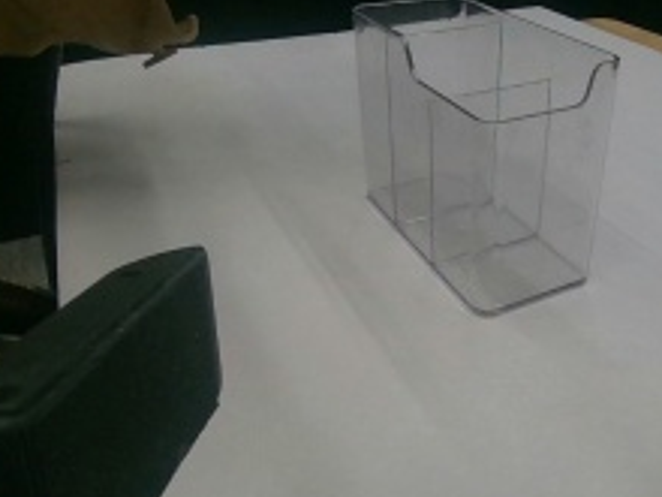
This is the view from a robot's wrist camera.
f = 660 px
(1) Point to the box. If it isn't there, say "skip".
Solution: (488, 146)
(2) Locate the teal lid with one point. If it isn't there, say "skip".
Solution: skip
